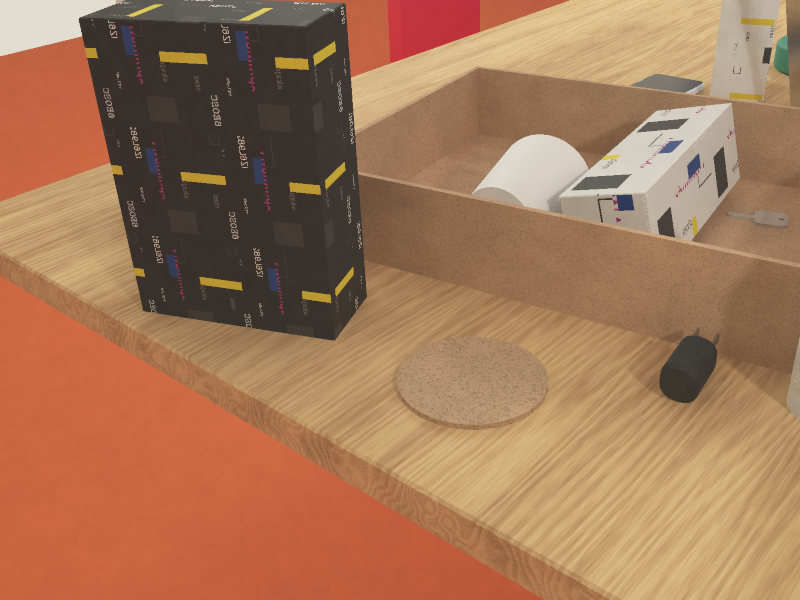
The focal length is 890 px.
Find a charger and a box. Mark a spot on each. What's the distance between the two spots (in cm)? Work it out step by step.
Charger: pixel (688, 368), depth ≈ 52.8 cm
Box: pixel (662, 174), depth ≈ 63.4 cm
Offset across the image ≈ 13.2 cm
Depth offset = 63.4 - 52.8 = 10.6 cm
Straight-line distance = sqrt(offset across the image^2 + depth offset^2) = sqrt(13.2^2 + 10.6^2) = 16.9 cm
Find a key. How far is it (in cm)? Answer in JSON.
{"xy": [765, 218], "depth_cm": 74.4}
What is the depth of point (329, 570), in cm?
149.6
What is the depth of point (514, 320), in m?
0.633
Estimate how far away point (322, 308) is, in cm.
60.9
